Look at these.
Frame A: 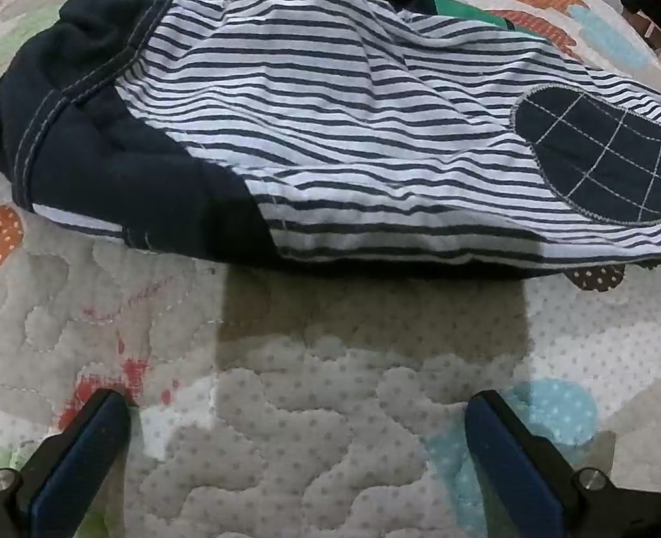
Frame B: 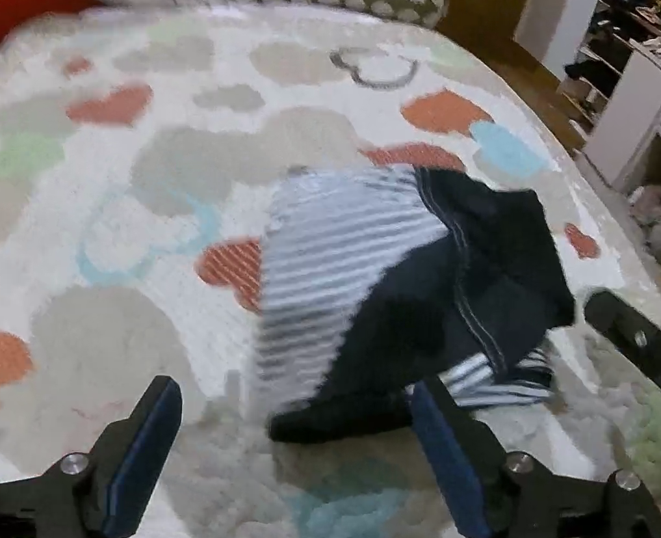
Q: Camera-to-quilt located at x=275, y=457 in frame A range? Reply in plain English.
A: The quilt located at x=275, y=457 in frame A sits 0.094 metres from the camera.
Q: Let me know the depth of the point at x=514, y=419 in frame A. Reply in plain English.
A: Along the camera's viewing axis, the point at x=514, y=419 in frame A is 0.088 metres out.
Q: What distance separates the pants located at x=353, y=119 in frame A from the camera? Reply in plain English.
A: In camera coordinates, the pants located at x=353, y=119 in frame A has a depth of 0.138 metres.
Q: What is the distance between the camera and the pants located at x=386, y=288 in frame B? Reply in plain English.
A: The distance from the camera to the pants located at x=386, y=288 in frame B comes out to 0.182 metres.
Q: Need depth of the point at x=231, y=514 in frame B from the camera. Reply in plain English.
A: Measured from the camera, the point at x=231, y=514 in frame B is 0.151 metres away.
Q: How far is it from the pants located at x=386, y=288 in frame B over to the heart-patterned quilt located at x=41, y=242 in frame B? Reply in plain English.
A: The pants located at x=386, y=288 in frame B and the heart-patterned quilt located at x=41, y=242 in frame B are 0.224 metres apart.
